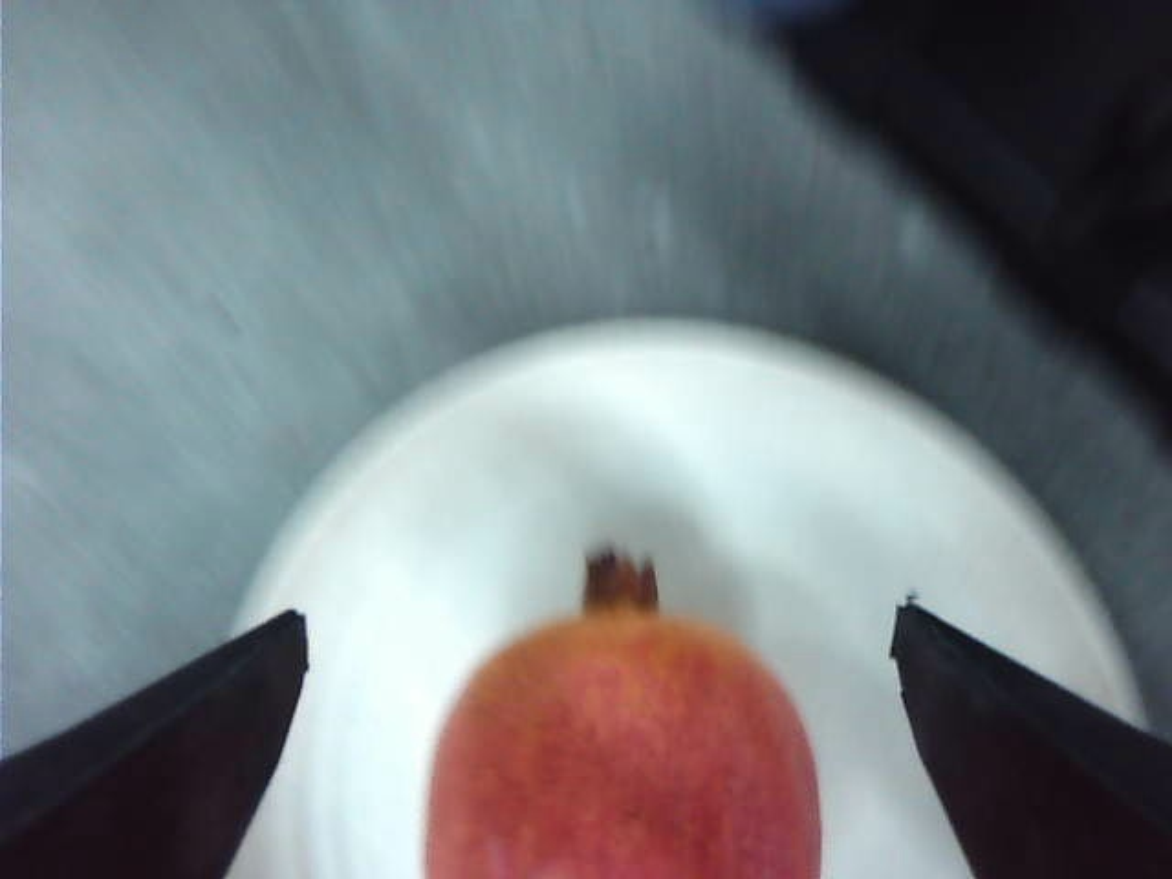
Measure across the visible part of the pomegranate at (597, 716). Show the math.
True span ≈ 6.5 cm
Endpoints: (451, 716), (797, 716)
Apparent span = 797 − 451 = 346 px
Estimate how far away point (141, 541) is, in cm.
21.8
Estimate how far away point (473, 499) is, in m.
0.210
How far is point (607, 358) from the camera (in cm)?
19.1
